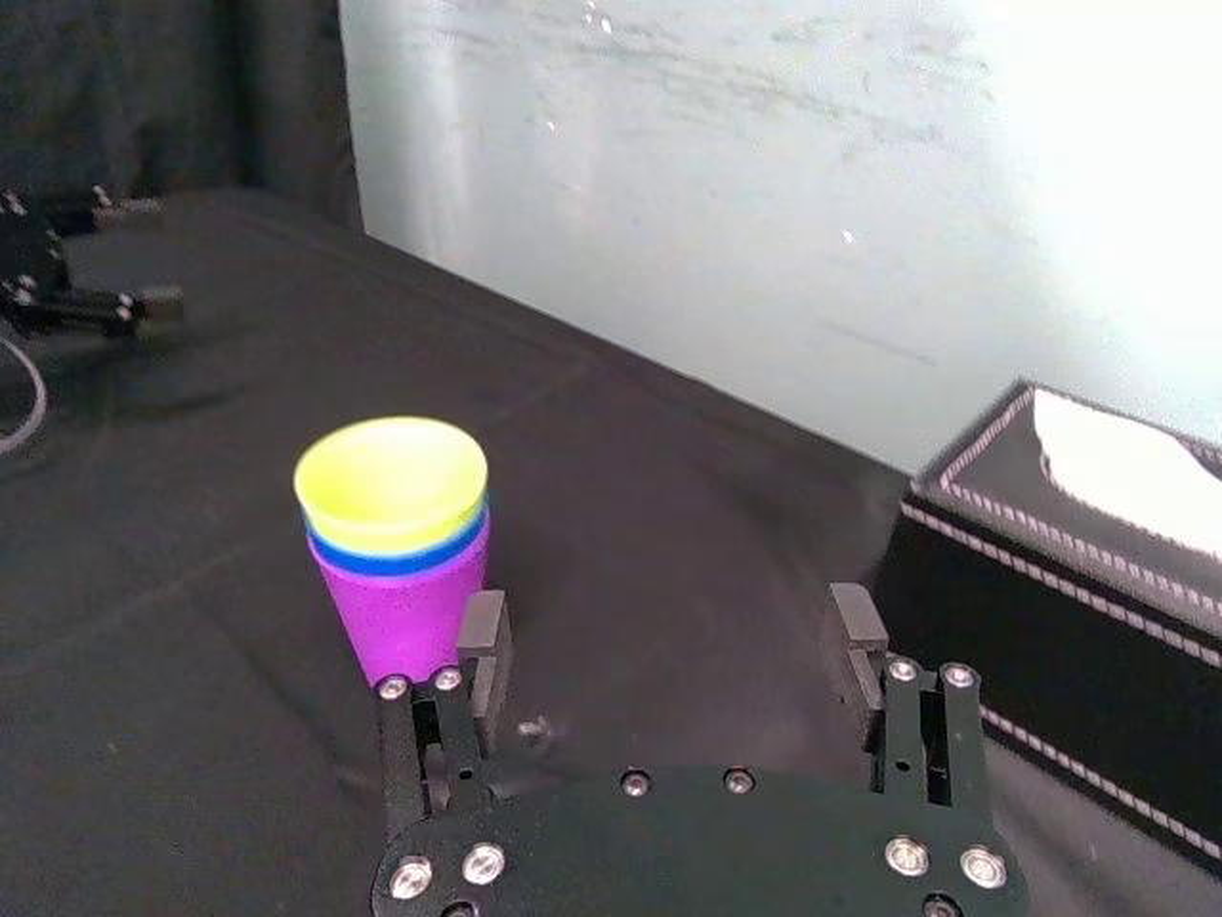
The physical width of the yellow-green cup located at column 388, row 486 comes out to 6.1 centimetres.
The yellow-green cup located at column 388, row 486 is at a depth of 27.1 centimetres.
